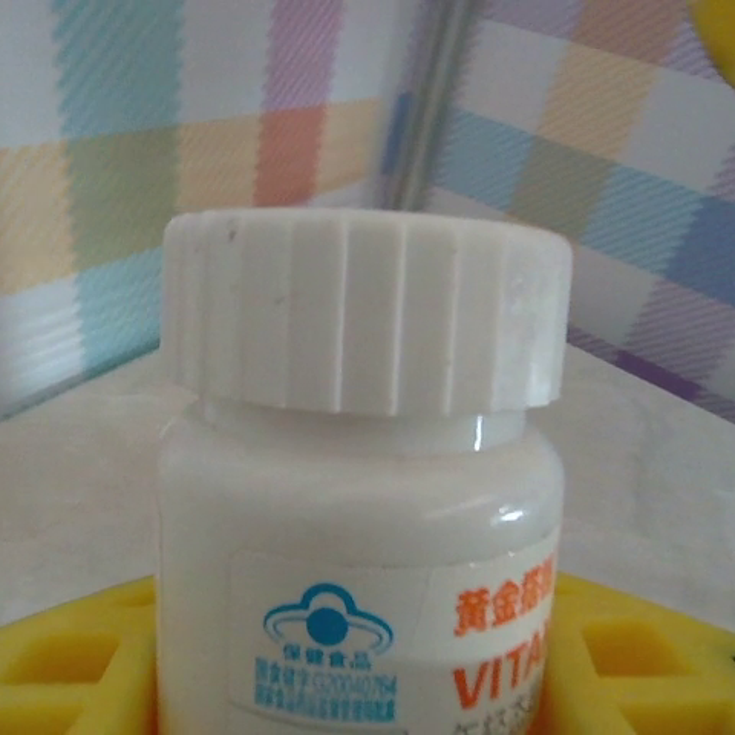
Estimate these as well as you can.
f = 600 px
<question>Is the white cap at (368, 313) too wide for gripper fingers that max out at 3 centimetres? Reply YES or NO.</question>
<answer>NO</answer>
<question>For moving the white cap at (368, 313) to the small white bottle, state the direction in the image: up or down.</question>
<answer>down</answer>
